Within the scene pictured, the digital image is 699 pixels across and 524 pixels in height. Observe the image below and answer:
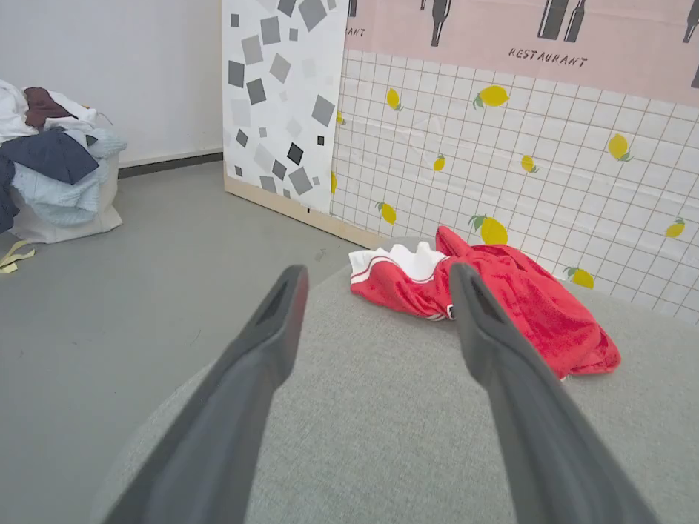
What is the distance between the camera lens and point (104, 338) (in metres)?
0.847

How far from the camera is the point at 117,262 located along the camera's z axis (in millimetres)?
1106

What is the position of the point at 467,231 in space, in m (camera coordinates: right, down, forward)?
(0.351, -0.093, 1.055)

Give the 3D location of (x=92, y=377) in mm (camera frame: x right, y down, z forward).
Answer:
(-528, 237, 753)

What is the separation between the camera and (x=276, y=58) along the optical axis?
1.188 meters

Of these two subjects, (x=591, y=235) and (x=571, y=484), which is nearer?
(x=571, y=484)

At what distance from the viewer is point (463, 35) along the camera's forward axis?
0.869 m

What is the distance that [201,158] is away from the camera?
74.76 inches

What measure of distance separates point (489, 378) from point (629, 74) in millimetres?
974

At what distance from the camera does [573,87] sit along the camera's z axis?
2.592 ft

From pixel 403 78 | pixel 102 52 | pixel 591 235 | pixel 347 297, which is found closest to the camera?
pixel 347 297

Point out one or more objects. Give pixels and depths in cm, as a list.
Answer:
- lemon-print wall panel (557, 181): 88.5 cm

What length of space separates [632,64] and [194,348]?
115.9 centimetres

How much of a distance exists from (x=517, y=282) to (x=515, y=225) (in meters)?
0.715

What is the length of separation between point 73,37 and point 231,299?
1176mm

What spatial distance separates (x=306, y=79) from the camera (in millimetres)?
1158

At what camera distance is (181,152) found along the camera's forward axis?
5.890 feet

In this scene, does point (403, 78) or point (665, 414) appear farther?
point (403, 78)
